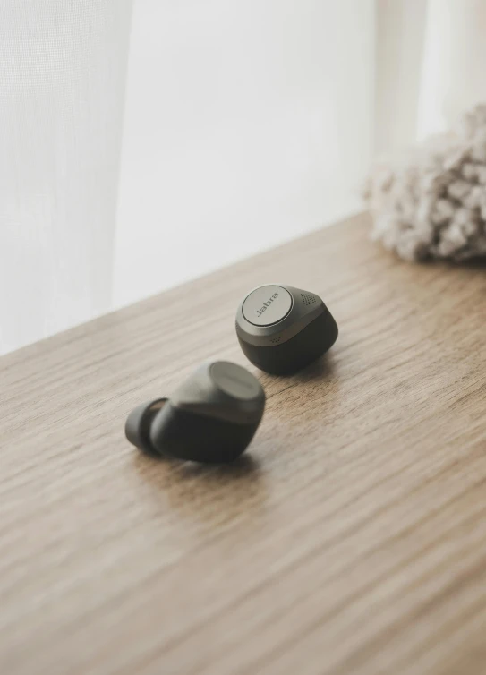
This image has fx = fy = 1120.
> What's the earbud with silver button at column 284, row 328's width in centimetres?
2.1 cm.
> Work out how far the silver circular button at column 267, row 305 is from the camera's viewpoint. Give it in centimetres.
23.7 cm.
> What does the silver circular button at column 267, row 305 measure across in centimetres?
1.1 cm.
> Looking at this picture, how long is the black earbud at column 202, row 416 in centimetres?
2.6 cm.
